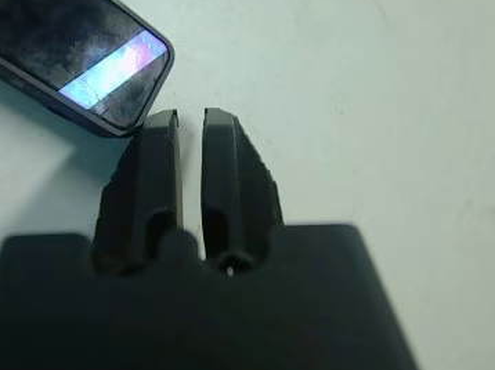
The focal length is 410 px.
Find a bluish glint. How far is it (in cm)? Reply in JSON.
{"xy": [143, 49], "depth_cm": 9.5}
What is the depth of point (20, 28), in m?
0.081
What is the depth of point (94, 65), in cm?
8.9
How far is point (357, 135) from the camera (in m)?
0.161
